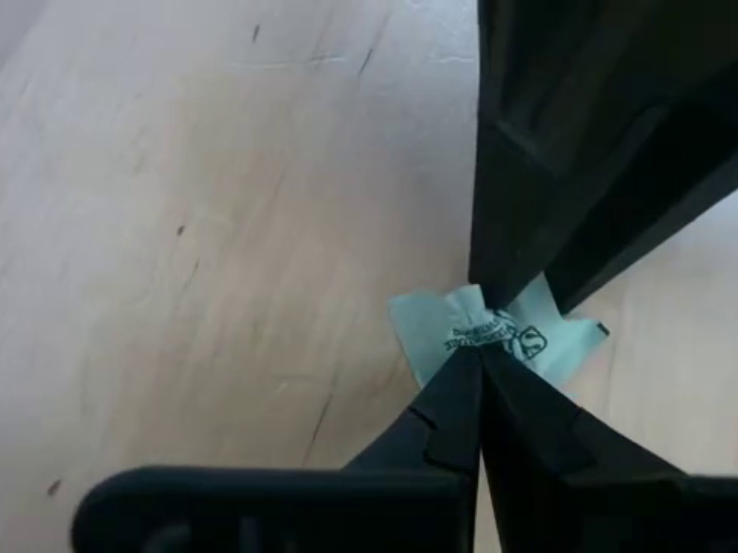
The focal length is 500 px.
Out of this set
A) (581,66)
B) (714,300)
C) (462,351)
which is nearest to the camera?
(581,66)

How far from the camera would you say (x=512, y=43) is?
83 millimetres

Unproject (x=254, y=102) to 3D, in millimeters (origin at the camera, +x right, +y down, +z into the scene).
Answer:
(-21, -32, 94)

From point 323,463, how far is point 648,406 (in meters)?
0.076

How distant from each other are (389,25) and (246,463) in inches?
3.72

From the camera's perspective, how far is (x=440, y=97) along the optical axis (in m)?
0.106

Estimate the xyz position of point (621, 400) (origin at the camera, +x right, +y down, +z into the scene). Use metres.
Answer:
(0.057, 0.028, 0.107)

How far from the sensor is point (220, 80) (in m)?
0.093

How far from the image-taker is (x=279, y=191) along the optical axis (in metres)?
0.092

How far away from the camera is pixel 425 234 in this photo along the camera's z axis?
0.327 ft

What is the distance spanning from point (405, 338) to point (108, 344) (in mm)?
49

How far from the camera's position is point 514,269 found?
9.8 cm

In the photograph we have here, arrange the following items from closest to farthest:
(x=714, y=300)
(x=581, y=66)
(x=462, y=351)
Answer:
(x=581, y=66) → (x=462, y=351) → (x=714, y=300)

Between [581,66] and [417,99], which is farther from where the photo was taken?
[417,99]

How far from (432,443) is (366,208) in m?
0.049

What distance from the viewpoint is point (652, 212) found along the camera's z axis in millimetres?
100

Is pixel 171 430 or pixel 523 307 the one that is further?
pixel 523 307

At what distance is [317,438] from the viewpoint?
0.085m

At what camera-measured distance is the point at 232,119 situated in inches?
3.65

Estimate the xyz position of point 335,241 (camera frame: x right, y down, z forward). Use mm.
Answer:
(-6, -6, 93)

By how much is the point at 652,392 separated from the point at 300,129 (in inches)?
3.82

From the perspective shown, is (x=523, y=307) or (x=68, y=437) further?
(x=523, y=307)

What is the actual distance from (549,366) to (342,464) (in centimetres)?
4.8
